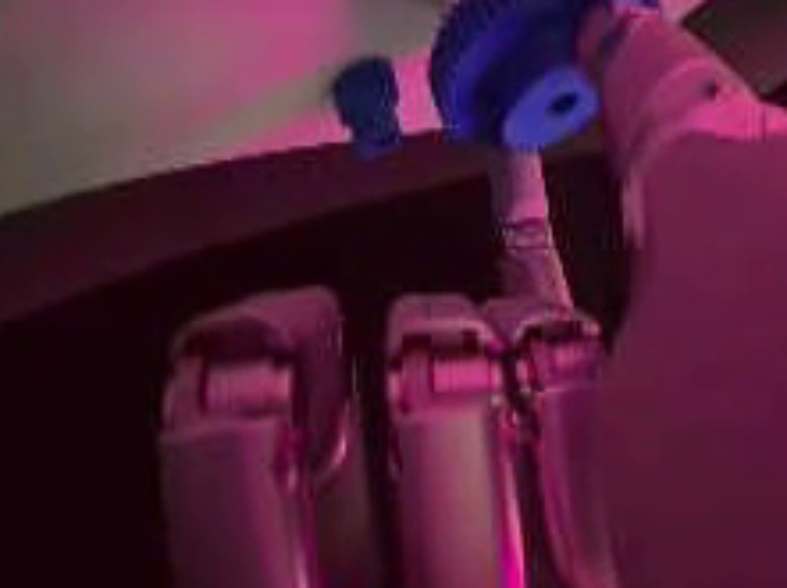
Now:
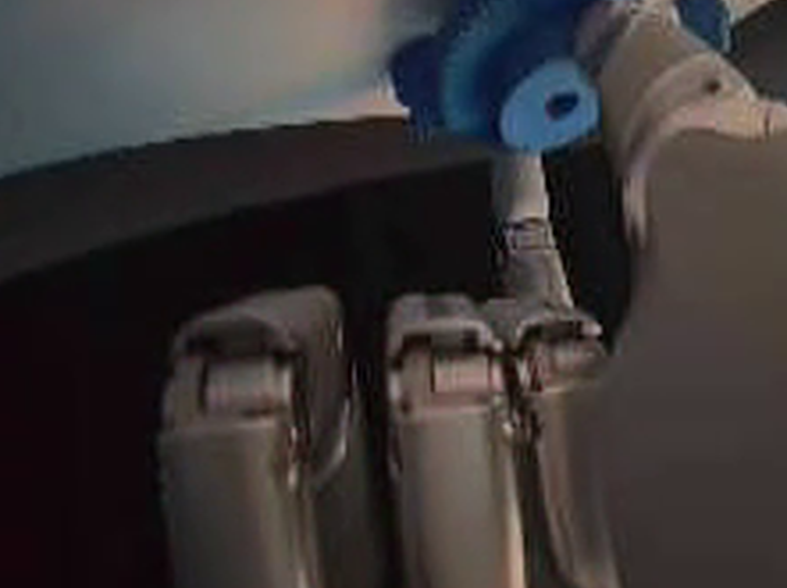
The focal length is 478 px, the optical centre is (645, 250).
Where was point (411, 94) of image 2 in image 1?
[355, 114]
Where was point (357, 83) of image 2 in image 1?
[307, 109]
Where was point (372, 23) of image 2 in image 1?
[313, 49]
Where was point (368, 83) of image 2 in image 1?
[317, 109]
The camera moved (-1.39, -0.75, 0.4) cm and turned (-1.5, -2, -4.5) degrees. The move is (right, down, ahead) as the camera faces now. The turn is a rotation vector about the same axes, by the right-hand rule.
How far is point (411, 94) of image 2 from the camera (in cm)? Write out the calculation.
Same point in image 1: (355, 114)
Lens distortion: too large to triangulate
Depth by eye: about 13.3 cm
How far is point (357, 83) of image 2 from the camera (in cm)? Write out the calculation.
Same point in image 1: (307, 109)
Lens distortion: too large to triangulate
Depth by eye: about 13.7 cm
